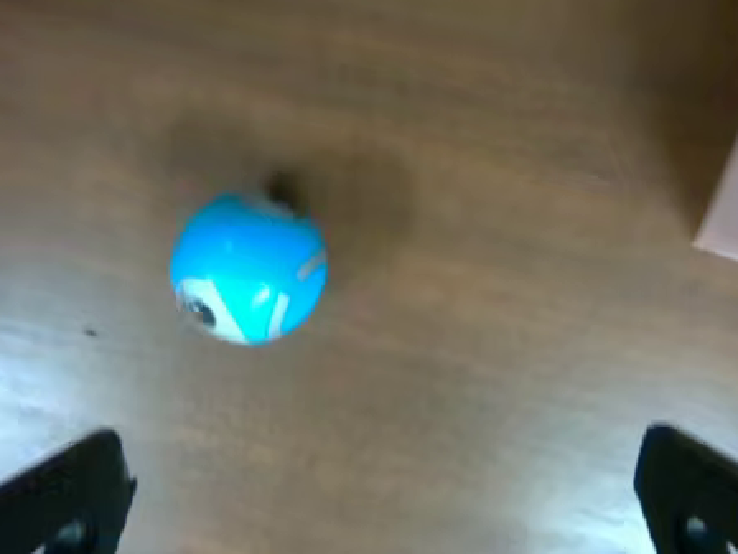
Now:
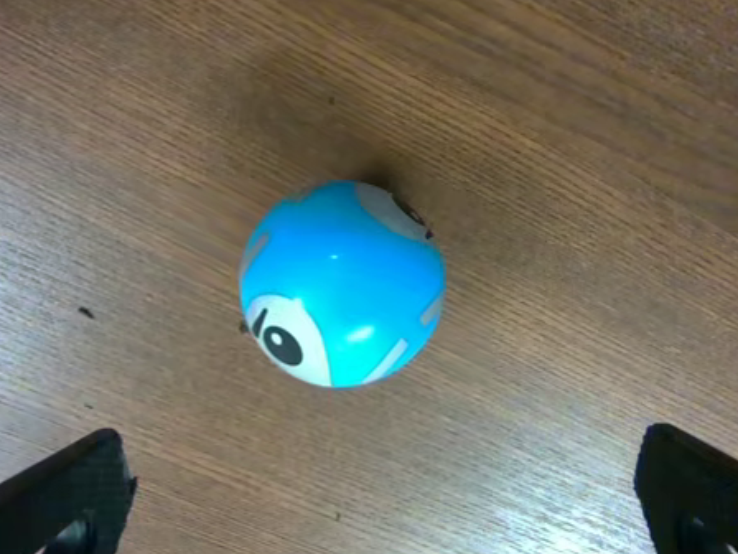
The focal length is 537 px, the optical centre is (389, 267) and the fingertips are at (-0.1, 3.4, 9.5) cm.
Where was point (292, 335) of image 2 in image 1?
[206, 305]
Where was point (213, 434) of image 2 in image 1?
[202, 412]
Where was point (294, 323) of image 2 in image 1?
[206, 296]
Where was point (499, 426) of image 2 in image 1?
[420, 363]
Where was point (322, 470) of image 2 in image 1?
[288, 426]
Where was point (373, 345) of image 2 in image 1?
[269, 303]
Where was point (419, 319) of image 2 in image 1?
[295, 275]
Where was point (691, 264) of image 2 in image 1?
[543, 203]
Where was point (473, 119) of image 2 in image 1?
[337, 129]
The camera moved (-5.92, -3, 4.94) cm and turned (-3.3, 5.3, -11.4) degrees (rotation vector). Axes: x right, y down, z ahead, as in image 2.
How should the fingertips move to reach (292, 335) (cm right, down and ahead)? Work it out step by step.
Same point in image 1: (206, 305)
Lens distortion: small
Without the rotation = (206, 305) rotated by (3.3, -5.3, 11.4) degrees = (148, 232)
Disparity in x = 148 - 292 = -144 px
Pixels from centre = 148 - 389 = -241 px
Depth = (focal length * move right - pixels from centre * move ahead) / disparity = (537 * (-5.92) - (-241) * 4.94) / (-144) = (-3179.04 - (-1190.54)) / (-144) = -1988.5 / (-144) = 13.8 cm
Right of the camera = (x - centre x) * depth / focal length = (292 - 389) * 13.8 / 537 = -2.5 cm
Down from the camera = (y - centre y) * depth / focal length = (335 - 267) * 13.8 / 537 = 1.7 cm
Offset = (right, down, depth) - fingertips = (-2.5, 1.7, 13.8) - (-0.1, 3.4, 9.5) = (-2.4, -1.7, 4.3) cm
Is that point where the fingertips would close? no
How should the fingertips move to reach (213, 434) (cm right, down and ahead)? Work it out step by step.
Same point in image 1: (202, 412)
Lens distortion: small
Without the rotation = (202, 412) rotated by (3.3, -5.3, 11.4) degrees = (124, 339)
Disparity in y = 339 - 434 = -95 px
Pixels from centre = 339 - 267 = 72 px
Depth = (focal length * move down - pixels from centre * move ahead) / disparity = (537 * (-3) - 72 * 4.94) / (-95) = (-1611 - 355.68) / (-95) = -1966.68 / (-95) = 20.7 cm
Right of the camera = (x - centre x) * depth / focal length = (213 - 389) * 20.7 / 537 = -6.8 cm
Down from the camera = (y - centre y) * depth / focal length = (434 - 267) * 20.7 / 537 = 6.4 cm
Offset = (right, down, depth) - fingertips = (-6.8, 6.4, 20.7) - (-0.1, 3.4, 9.5) = (-6.7, 3.0, 11.2) cm
Is that point where the fingertips would close? no
